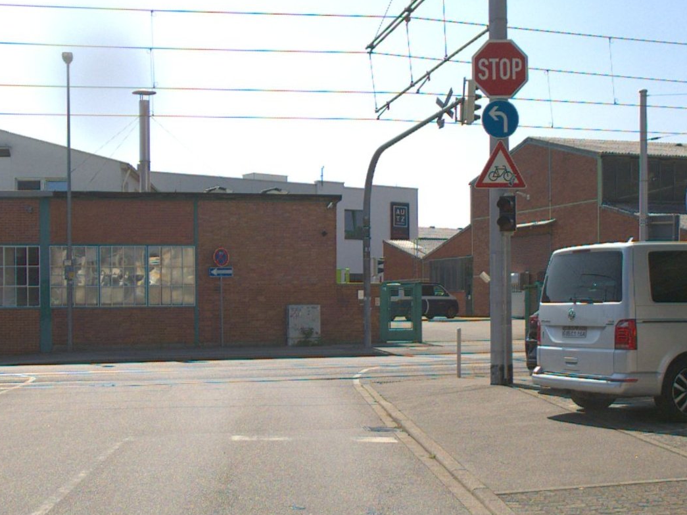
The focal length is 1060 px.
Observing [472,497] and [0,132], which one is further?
[0,132]

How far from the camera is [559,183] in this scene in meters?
52.3

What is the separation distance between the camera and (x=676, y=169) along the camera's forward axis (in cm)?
5052

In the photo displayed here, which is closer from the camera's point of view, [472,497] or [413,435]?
[472,497]

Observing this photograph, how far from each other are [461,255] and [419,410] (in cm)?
4749

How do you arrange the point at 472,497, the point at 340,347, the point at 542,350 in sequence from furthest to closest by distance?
the point at 340,347 → the point at 542,350 → the point at 472,497

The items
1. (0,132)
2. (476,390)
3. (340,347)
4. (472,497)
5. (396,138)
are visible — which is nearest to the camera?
(472,497)

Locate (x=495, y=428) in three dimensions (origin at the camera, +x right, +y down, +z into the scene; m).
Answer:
(1.74, 1.87, 12.17)

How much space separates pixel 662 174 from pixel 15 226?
98.2 feet

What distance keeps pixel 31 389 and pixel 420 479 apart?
11938 millimetres

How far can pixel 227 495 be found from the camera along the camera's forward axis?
27.4 ft

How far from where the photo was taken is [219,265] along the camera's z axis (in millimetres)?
35947

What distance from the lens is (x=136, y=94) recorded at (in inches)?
1451

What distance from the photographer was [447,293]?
59.0 meters

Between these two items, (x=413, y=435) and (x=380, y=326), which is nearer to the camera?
(x=413, y=435)

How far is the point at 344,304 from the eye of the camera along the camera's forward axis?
124 ft

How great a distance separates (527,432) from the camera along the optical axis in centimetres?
1166

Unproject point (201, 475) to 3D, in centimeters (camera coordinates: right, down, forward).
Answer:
(-123, 181, 914)

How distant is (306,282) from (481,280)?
23.8m

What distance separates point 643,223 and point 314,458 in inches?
1330

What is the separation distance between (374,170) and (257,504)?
28.4m

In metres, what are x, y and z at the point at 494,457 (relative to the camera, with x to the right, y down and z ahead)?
(1.43, 1.82, 10.12)

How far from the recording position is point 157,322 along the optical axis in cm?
3597
